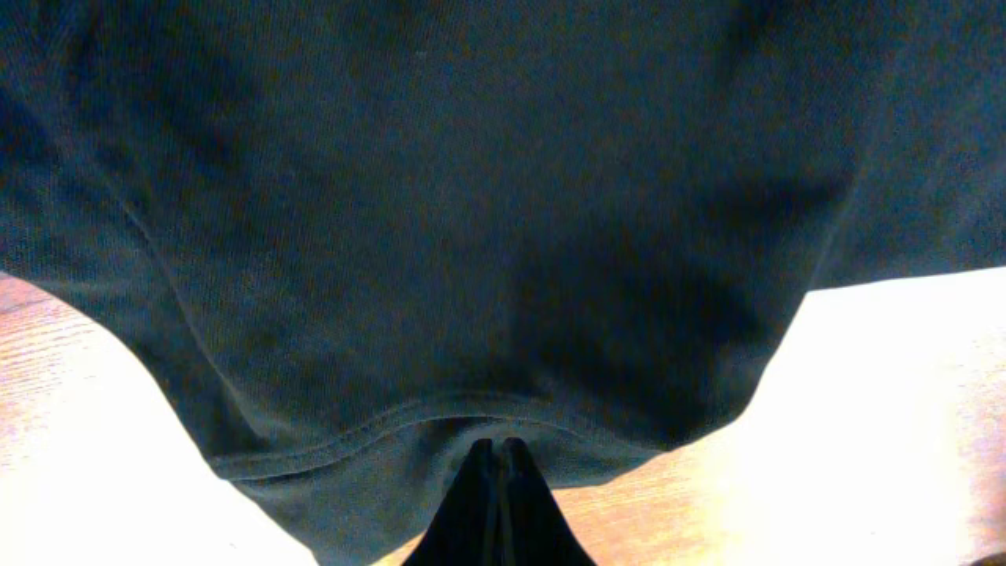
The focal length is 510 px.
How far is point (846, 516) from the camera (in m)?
0.261
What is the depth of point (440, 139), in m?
0.136
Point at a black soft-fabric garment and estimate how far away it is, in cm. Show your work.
Location: (470, 205)
Edges: (32, 283), (859, 283)
Size in the image = 859 - 32 = 827 px
Actual size ≈ 25.2 cm
Depth = focal length × actual size / size in the image = 510 × 25.2 / 827 = 15.5 cm
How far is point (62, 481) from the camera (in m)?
0.201
